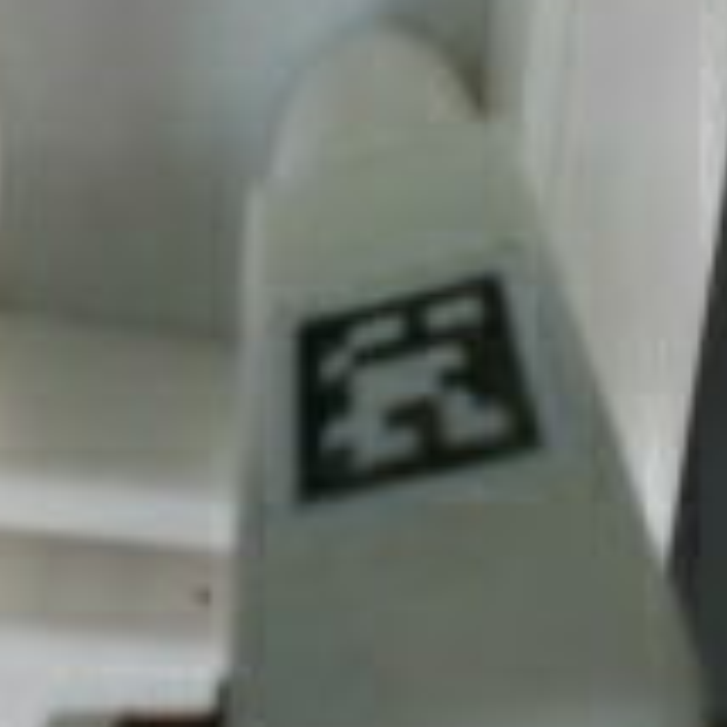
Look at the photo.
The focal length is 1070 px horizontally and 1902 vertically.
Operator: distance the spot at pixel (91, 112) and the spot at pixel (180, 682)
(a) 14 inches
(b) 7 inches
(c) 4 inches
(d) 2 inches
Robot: d
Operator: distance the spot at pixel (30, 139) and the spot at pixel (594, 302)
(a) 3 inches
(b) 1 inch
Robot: a
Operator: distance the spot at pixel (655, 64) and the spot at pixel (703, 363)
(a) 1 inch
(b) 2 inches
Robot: b
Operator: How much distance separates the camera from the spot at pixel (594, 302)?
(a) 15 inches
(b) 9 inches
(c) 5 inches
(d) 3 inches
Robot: c
